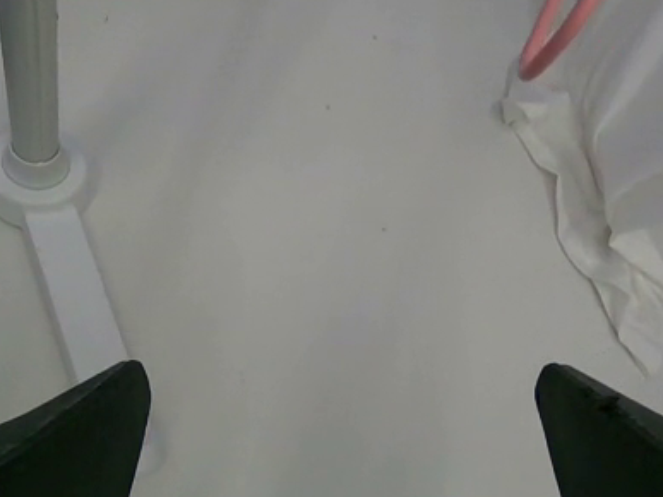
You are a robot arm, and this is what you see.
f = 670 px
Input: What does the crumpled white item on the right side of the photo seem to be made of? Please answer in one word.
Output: Fabric
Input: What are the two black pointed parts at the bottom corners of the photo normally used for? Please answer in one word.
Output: Gripping
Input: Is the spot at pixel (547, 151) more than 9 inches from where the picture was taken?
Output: Yes
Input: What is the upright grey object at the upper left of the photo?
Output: It is a pole standing on a white base.
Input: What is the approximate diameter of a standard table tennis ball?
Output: A standard table tennis ball is approximately 40 millimetres in diameter.
